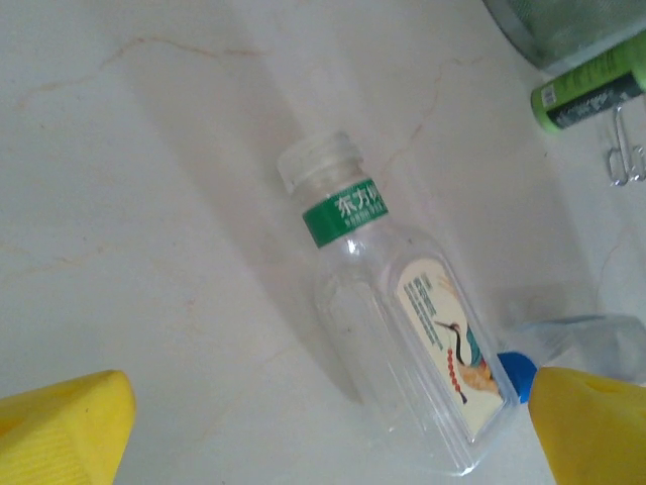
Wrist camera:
Which way would a fan aimed from the green label near (348, 209) at the green bottle near (609, 80) push the air, right or left as seen by the camera?
A. left
B. right
Answer: B.
If the green bottle near (609, 80) and the green label near (348, 209) were towed in a line straight toward the camera, would the green bottle near (609, 80) be in front?
A. no
B. yes
Answer: A.
Is the x-value of the green label near (348, 209) larger than that of the green bottle near (609, 80) in the image?
A. yes
B. no
Answer: B.
